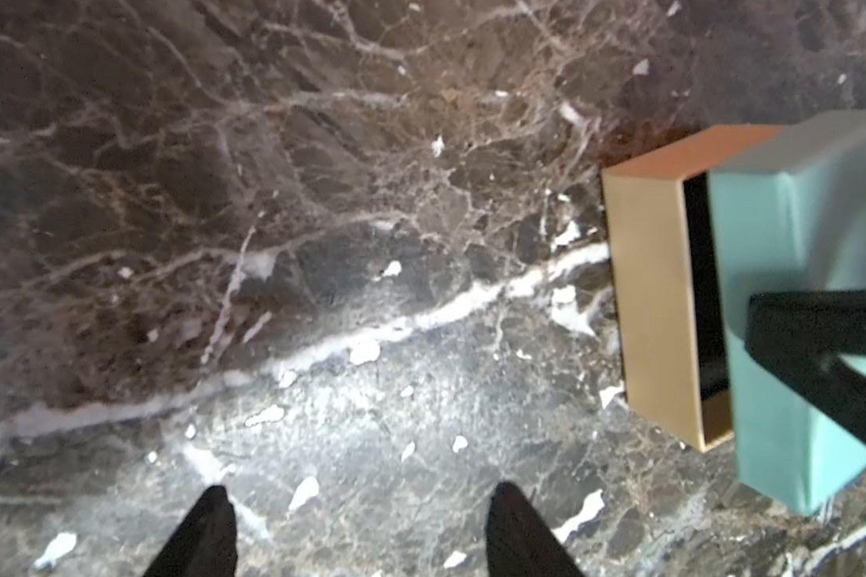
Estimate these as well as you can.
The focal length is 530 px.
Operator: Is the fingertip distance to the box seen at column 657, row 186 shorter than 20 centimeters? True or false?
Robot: true
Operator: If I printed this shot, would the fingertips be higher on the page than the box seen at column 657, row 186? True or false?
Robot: false
